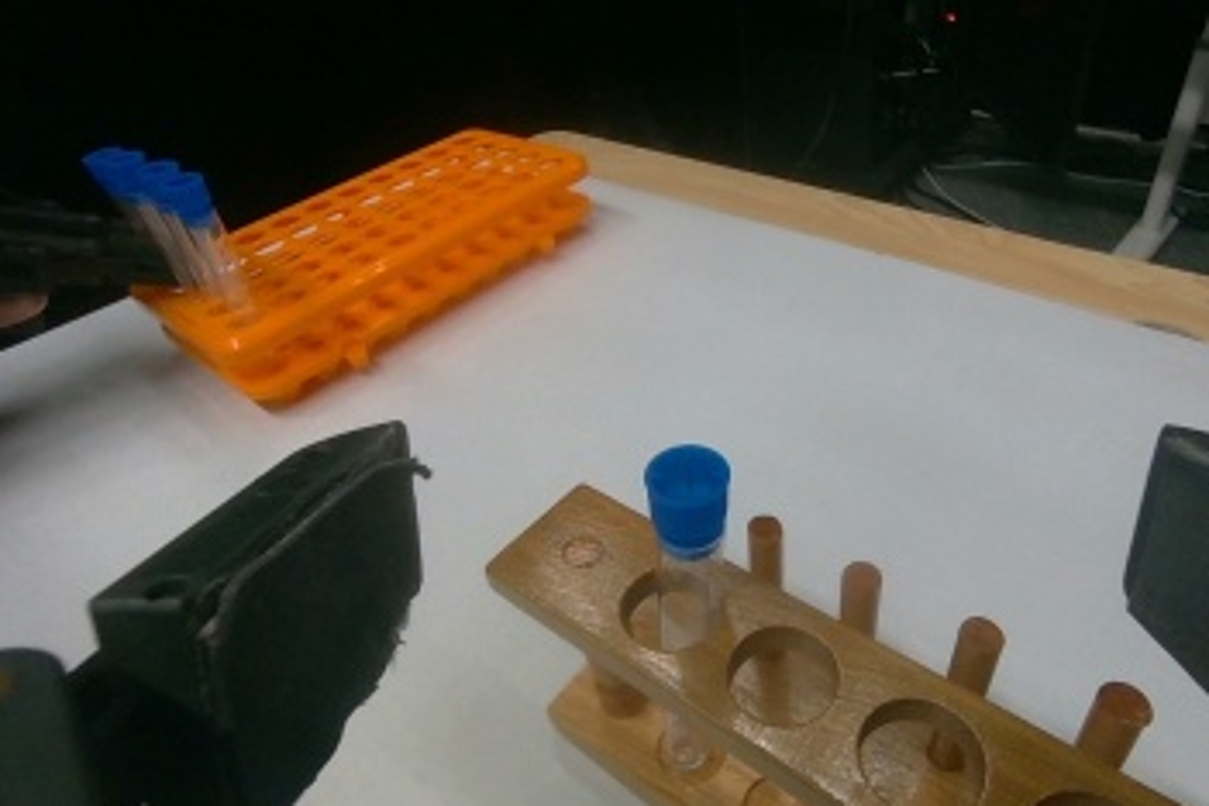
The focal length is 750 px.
1. Considering only horizontal position, should the orange rack at (x=370, y=256) be moved right or left to be centred in the frame?
Right
2. To land on the blue cap at (x=687, y=473), should the orange rack at (x=370, y=256) move up or down on screen?
Down
3. Is the blue cap at (x=687, y=473) to the right of the orange rack at (x=370, y=256) or to the left of it, in the image?
Right
4. The blue cap at (x=687, y=473) doesn't move, so does the orange rack at (x=370, y=256) have to travel farther from the camera or closer to the camera to get to it?
Closer
5. Is the gripper opening of 1 inch too narrow to fit around the blue cap at (x=687, y=473)? (yes/no)
No
